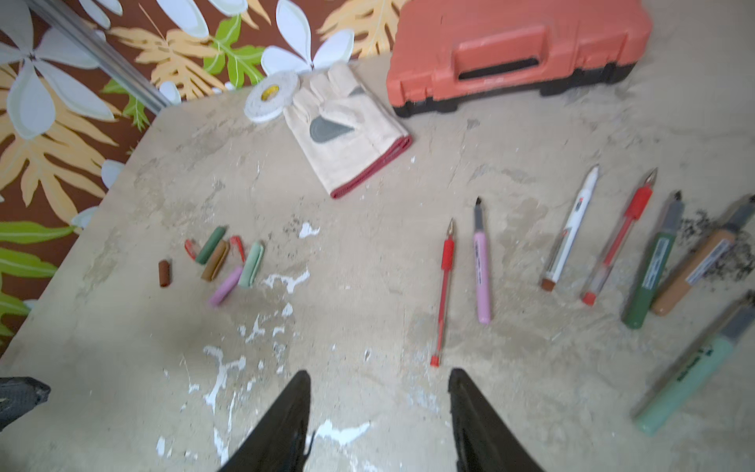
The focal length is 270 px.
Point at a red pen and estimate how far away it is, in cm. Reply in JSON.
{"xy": [635, 209], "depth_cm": 23.1}
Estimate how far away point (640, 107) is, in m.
0.27
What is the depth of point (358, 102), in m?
0.40
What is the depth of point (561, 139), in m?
0.29
